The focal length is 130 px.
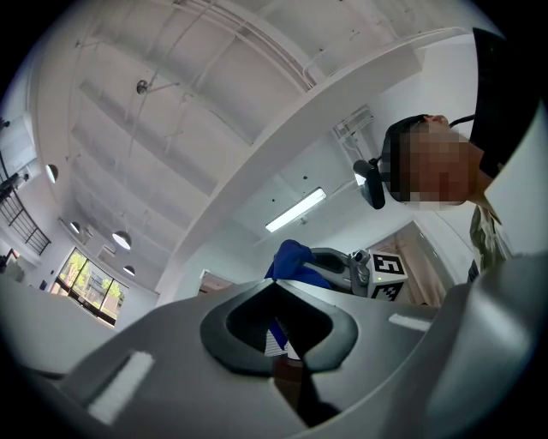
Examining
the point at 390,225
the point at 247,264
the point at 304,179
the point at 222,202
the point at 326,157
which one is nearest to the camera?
the point at 222,202

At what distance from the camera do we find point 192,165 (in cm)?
228.2

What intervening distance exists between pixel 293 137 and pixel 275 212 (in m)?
2.49

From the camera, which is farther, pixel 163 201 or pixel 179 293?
pixel 163 201

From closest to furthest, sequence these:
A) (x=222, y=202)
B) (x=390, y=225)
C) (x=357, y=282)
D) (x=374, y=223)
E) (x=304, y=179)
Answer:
1. (x=357, y=282)
2. (x=222, y=202)
3. (x=390, y=225)
4. (x=374, y=223)
5. (x=304, y=179)

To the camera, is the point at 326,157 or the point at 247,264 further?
the point at 247,264

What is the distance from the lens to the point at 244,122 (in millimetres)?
1827

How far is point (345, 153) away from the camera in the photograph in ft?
6.29

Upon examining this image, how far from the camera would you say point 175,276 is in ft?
7.04

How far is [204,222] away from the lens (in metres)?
1.20

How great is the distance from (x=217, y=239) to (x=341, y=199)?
10.109ft

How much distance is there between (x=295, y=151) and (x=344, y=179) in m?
2.25

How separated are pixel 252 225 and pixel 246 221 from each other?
0.713 feet

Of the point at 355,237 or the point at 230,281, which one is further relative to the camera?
the point at 230,281

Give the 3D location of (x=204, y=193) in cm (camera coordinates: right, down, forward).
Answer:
(-160.1, -56.9, 271.6)

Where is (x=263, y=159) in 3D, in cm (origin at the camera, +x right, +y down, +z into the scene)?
(-7.3, -39.0, 80.5)

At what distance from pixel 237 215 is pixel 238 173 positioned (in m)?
2.52

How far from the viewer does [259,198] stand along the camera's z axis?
292.0cm

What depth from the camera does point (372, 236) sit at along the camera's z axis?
187.4 cm

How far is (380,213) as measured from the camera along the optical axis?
77.13 inches

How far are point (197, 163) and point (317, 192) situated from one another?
2.33 m

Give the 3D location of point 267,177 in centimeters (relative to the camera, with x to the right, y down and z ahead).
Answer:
(-4.8, -29.1, 88.8)

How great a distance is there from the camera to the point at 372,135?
172.7 cm
